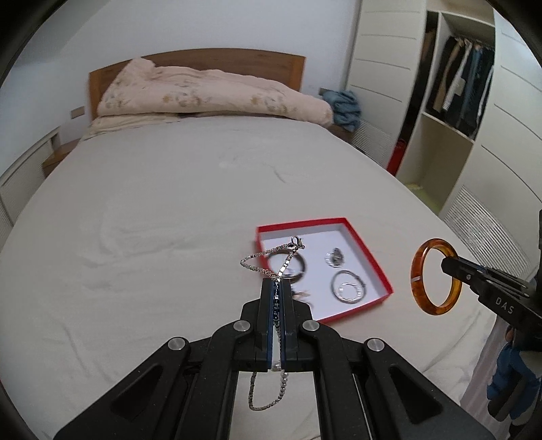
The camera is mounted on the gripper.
How far from the camera would you say the spot at (x=189, y=350) is? (in m)
Answer: About 0.064 meters
How far from the camera would you say the spot at (x=400, y=108) is? (in m)
Answer: About 1.150 meters
How far from the camera would you say the spot at (x=423, y=127) is? (in m)
Answer: About 1.148 meters
How far from the camera would you say the spot at (x=239, y=365) is? (in m)
Answer: About 0.066 meters
How far from the camera would you say the spot at (x=119, y=174) is? (in m)
Answer: About 0.556 meters
How far from the camera would you say the spot at (x=105, y=229) is? (in m)
Answer: About 0.376 meters
